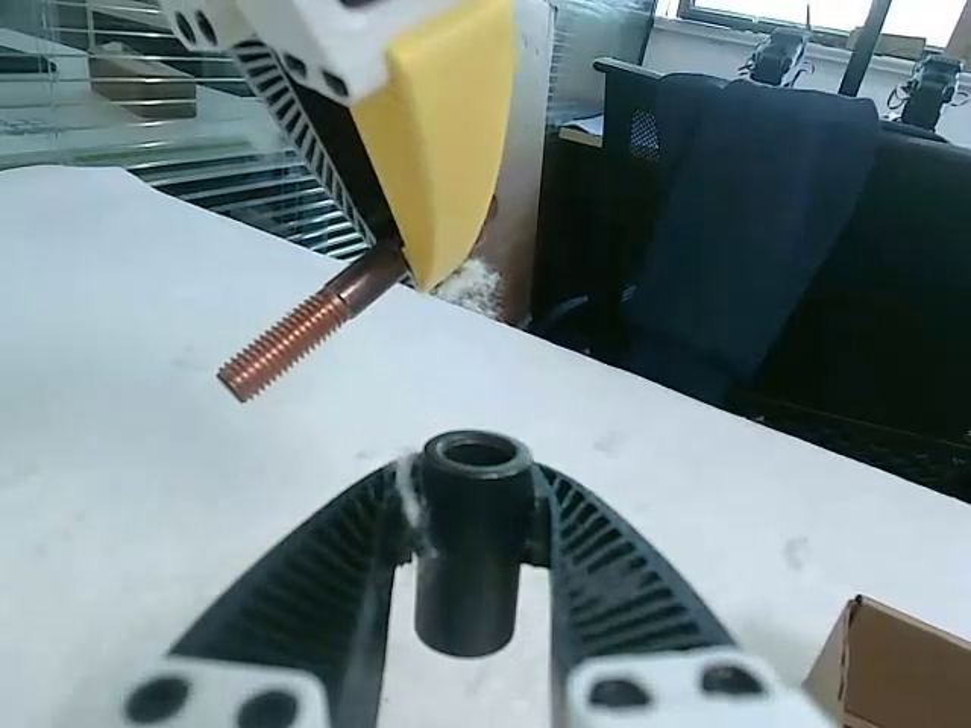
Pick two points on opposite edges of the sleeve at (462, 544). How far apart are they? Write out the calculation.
True span ~ 4.0 cm
Endpoints: (452, 655), (473, 430)
Span in pixels = sqrt((473 - 452)**2 + (655 - 430)**2) = 226 px
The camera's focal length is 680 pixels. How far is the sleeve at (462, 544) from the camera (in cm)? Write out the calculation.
Depth = focal length * true span / span in pixels = 680 * 4.0 / 226 = 12.0 cm
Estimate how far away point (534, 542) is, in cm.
12.0
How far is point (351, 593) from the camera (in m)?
0.094
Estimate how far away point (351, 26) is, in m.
0.100
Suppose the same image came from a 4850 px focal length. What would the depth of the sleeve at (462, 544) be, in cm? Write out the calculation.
Depth = focal length * true span / span in pixels = 4850 * 4.0 / 226 = 85.8 cm
